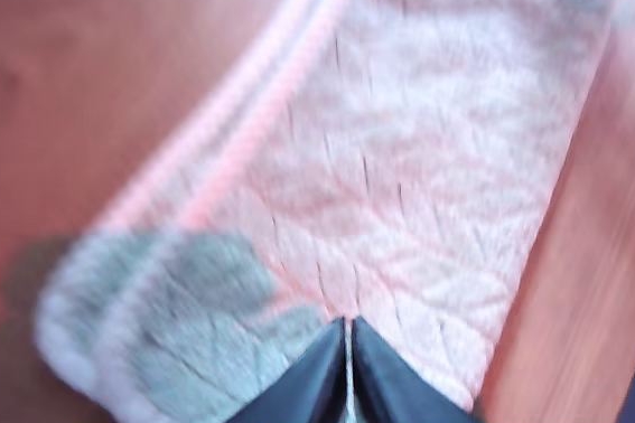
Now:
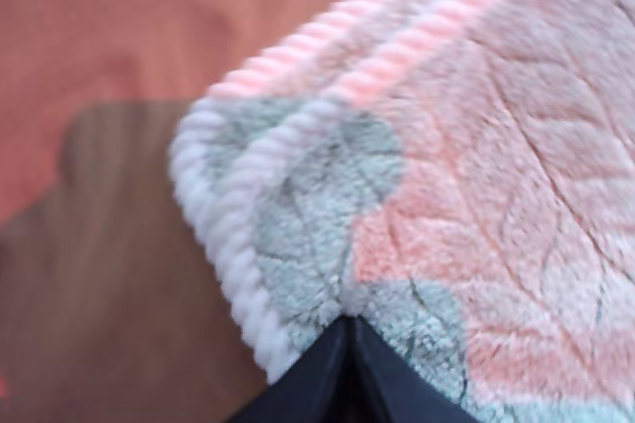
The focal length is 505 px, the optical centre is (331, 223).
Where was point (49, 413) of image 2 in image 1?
out of view
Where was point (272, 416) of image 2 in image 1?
on the gripper
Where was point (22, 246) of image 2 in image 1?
out of view
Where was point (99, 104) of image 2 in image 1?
out of view
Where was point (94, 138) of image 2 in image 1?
out of view
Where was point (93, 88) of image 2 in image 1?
out of view
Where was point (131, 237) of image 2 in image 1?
out of view
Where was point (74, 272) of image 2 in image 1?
out of view
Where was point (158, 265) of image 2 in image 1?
out of view
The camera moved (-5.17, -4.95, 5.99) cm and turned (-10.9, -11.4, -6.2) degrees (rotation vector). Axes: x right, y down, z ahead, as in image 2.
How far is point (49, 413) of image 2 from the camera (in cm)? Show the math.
In image 1: out of view, so can't triangulate
Estimated depth ~ 13.4 cm
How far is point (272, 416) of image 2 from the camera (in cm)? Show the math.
In image 1: it moves with the camera, so can't triangulate
Estimated depth ~ 8.4 cm
